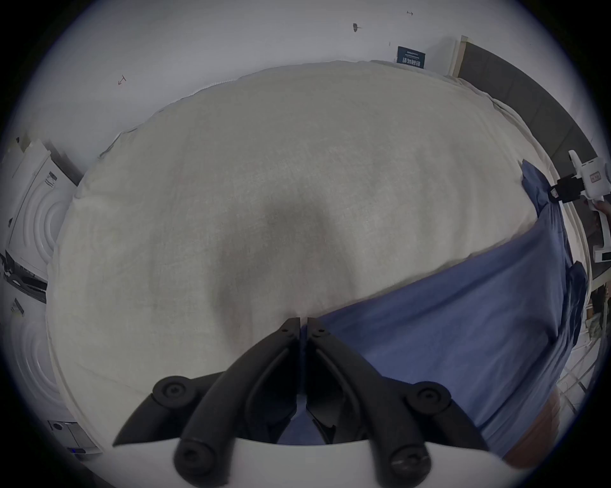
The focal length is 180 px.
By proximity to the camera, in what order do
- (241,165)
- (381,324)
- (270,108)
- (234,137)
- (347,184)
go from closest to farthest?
1. (381,324)
2. (347,184)
3. (241,165)
4. (234,137)
5. (270,108)

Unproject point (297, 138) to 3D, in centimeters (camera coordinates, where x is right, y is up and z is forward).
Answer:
(-1.0, 12.6, 19.1)

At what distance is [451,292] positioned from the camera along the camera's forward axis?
0.113 meters

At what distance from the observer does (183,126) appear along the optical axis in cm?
26.0

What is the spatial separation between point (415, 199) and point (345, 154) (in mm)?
86

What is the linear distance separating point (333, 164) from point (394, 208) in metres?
0.075

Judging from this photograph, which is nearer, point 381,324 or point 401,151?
point 381,324

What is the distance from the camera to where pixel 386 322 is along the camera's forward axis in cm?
11.0

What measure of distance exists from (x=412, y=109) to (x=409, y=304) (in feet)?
1.078

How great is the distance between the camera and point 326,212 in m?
0.147

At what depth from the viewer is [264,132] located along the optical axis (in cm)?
20.4

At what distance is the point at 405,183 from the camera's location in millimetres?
156

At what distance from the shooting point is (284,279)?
0.128 m

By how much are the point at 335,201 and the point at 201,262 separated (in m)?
0.126

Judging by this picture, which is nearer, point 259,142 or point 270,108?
point 259,142

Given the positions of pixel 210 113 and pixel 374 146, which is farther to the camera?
pixel 210 113

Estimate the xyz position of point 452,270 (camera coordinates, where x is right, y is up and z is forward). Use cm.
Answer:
(12.4, -2.2, 12.0)

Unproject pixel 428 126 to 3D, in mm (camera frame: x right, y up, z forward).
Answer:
(193, 188, 201)

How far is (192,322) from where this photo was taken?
0.117 metres

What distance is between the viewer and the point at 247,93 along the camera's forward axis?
0.947 feet

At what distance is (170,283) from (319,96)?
348 mm

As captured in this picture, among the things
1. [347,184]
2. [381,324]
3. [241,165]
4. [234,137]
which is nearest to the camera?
[381,324]

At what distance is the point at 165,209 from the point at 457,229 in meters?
0.311
